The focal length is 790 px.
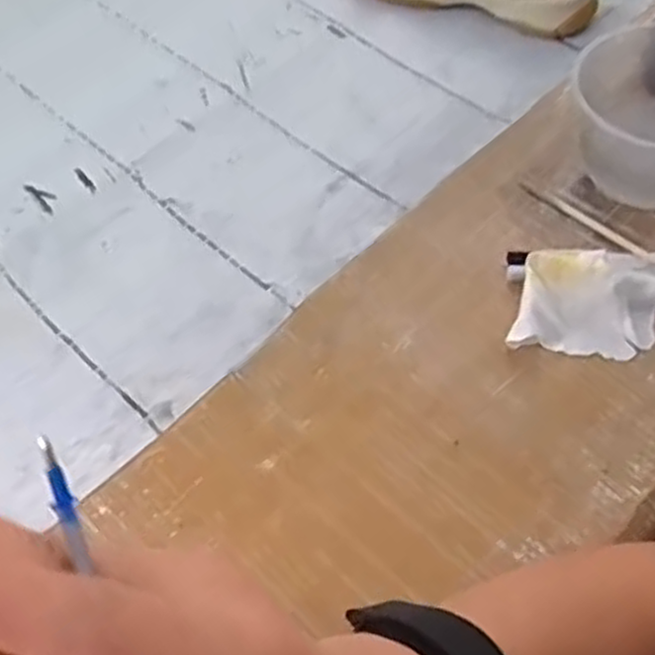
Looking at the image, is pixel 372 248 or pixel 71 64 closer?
pixel 372 248

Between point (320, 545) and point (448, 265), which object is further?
point (448, 265)

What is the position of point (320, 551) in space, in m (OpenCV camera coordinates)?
(-0.004, 0.132, 0.459)

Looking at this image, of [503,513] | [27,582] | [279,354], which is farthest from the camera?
[279,354]

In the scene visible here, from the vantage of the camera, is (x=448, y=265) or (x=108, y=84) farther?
(x=108, y=84)

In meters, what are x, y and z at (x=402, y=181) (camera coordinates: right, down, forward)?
(0.063, -0.121, 0.670)

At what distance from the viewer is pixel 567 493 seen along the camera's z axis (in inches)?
18.32

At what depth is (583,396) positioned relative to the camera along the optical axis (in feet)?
1.635

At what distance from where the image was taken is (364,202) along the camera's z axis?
661mm

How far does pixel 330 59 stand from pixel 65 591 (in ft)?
2.340

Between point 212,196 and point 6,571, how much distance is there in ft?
1.852

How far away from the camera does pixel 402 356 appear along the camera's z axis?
52.9 cm

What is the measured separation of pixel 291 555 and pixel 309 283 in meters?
0.225

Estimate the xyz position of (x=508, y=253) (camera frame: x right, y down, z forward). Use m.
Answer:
(0.129, -0.052, 0.566)

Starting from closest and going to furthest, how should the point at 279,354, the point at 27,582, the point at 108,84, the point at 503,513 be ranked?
the point at 27,582, the point at 503,513, the point at 279,354, the point at 108,84

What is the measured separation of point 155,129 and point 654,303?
45.8cm

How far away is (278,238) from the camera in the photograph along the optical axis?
0.646m

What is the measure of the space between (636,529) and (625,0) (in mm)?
629

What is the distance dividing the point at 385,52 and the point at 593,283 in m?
0.370

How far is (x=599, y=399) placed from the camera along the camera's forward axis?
1.629ft

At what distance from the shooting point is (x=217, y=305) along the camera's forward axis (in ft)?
1.998

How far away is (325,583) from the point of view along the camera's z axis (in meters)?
0.449

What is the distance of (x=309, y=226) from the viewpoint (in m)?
0.651
